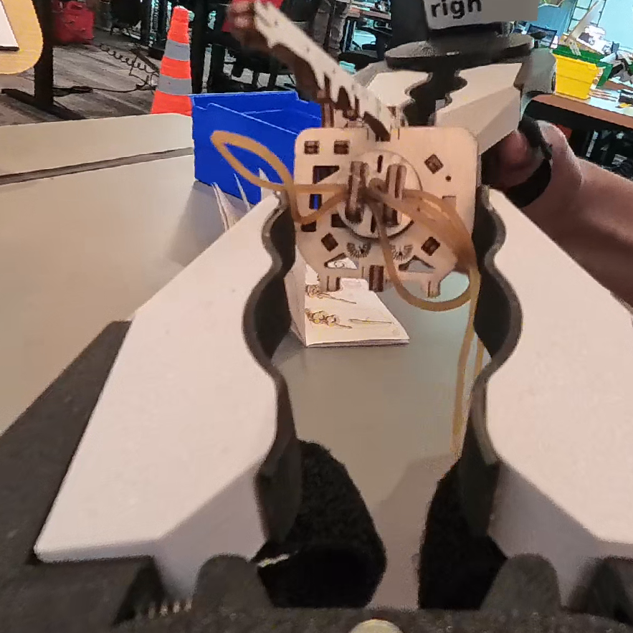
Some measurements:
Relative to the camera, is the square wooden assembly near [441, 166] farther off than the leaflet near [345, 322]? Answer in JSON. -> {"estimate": false}
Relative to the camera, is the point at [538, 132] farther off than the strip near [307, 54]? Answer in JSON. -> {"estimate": true}
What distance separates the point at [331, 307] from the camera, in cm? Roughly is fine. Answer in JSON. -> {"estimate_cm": 51}
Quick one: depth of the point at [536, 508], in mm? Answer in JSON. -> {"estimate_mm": 67}
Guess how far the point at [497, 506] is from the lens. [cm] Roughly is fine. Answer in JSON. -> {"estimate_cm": 7}
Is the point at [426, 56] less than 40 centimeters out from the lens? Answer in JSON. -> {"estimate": true}
